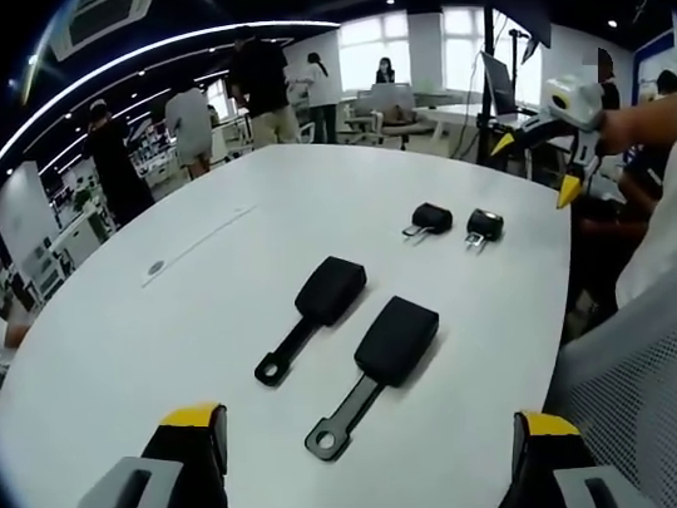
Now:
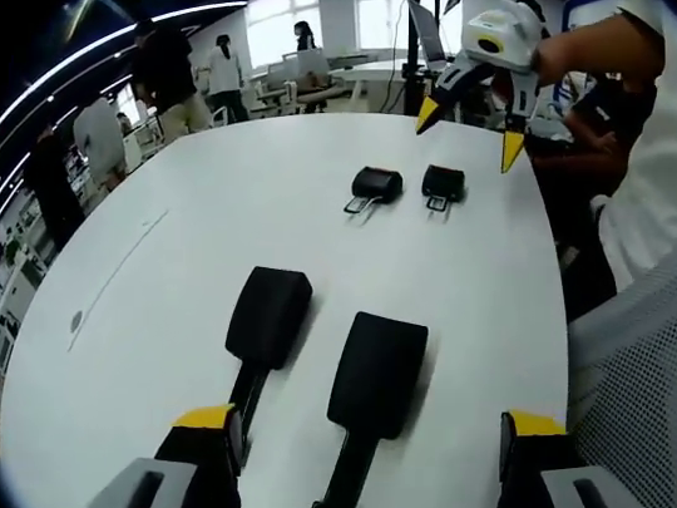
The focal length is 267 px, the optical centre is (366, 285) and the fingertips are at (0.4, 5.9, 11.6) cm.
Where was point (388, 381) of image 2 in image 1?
[402, 340]
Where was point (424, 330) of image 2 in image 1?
[436, 316]
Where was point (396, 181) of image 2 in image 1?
[447, 218]
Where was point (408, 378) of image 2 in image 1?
[417, 342]
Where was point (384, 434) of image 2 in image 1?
[390, 382]
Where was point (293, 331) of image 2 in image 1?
[347, 303]
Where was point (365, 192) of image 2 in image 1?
[421, 222]
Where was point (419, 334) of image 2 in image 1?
[432, 317]
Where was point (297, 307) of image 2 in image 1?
[354, 288]
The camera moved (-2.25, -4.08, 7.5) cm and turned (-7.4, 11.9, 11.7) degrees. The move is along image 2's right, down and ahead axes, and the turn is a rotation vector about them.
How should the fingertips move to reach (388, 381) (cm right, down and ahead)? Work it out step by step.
In image 1: (402, 340)
Lens distortion: small
Without the rotation = (402, 340) rotated by (7.4, -11.9, -11.7) degrees = (353, 302)
Disparity in y = 302 - 381 = -79 px
Pixels from centre = 302 - 285 = 17 px
Depth = (focal length · move down - pixels from centre · move ahead) / disparity = (267 · (-4.08) - 17 · 7.5) / (-79) = (-1089.36 - 127.5) / (-79) = -1216.86 / (-79) = 15.4 cm
Right of the camera ≈ 1.3 cm
Down from the camera ≈ 5.7 cm
Offset = (right, down, depth) - fingertips = (1.3, 5.7, 15.4) - (0.4, 5.9, 11.6) = (0.9, -0.2, 3.8) cm
Would the fingertips close on that exact spot? no
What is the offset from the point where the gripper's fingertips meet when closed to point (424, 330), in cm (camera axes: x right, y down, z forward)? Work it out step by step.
In image 1: (436, 316)
Lens distortion: small
Without the rotation = (436, 316) rotated by (7.4, -11.9, -11.7) degrees = (380, 272)
Disparity in y = 272 - 330 = -58 px
Pixels from centre = 272 - 285 = -13 px
Depth = (focal length · move down - pixels from centre · move ahead) / disparity = (267 · (-4.08) - (-13) · 7.5) / (-58) = (-1089.36 - (-97.5)) / (-58) = -991.86 / (-58) = 17.1 cm
Right of the camera = (x - centre x) · depth / focal length = (424 - 366) · 17.1 / 267 = 3.7 cm
Down from the camera = (y - centre y) · depth / focal length = (330 - 285) · 17.1 / 267 = 2.9 cm
Offset = (right, down, depth) - fingertips = (3.7, 2.9, 17.1) - (0.4, 5.9, 11.6) = (3.3, -3.0, 5.5) cm
Would the fingertips close on that exact spot? no
